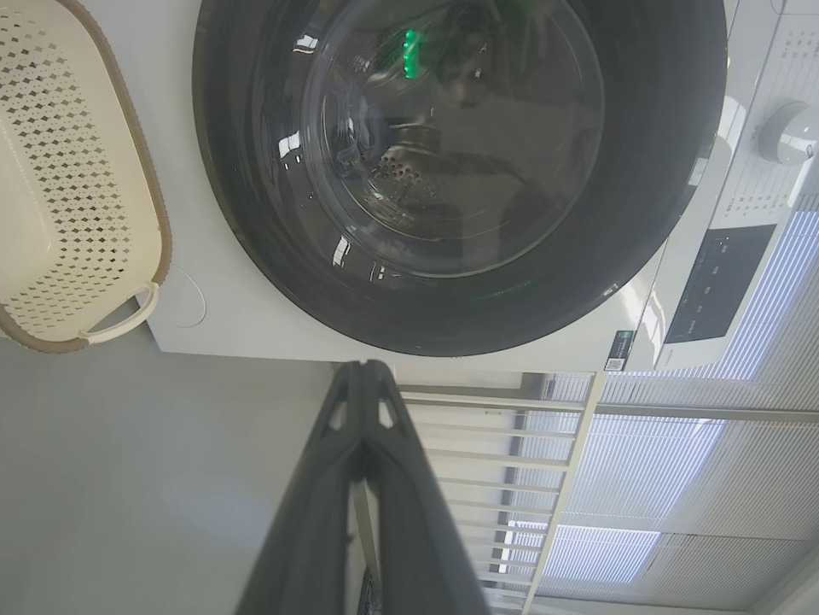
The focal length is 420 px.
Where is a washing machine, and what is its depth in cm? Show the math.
Position in the image: (482, 180)
Edges: (161, 185), (799, 185)
Apparent size = 799 - 161 = 638 px
Physical size: about 63.7 cm
Distance from the camera = focal length * physical size / apparent size = 420 * 63.7 / 638 = 41.9 cm
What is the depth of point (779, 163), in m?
0.366
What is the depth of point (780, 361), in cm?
128.4
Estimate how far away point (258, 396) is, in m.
0.999
